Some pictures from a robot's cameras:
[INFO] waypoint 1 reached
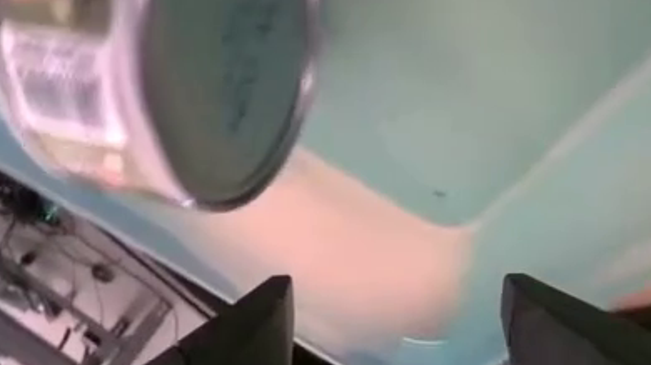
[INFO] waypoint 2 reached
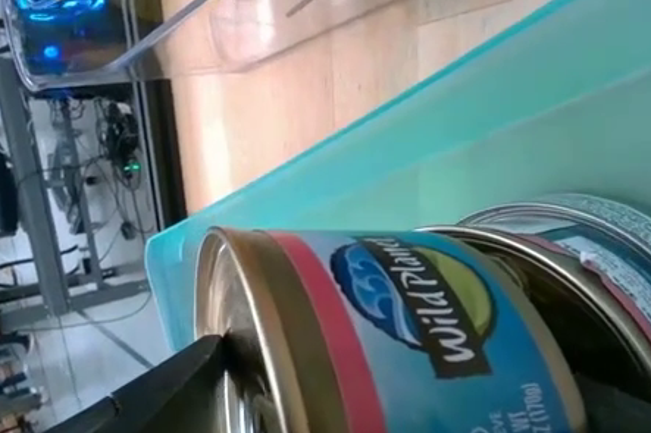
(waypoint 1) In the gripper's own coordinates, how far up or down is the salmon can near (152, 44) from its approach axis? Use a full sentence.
In the gripper's frame, the salmon can near (152, 44) sits relative to its pointing line, up or down, at 5cm up.

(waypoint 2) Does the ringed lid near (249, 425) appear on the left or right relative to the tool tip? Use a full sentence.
The ringed lid near (249, 425) is positioned to the gripper's left.

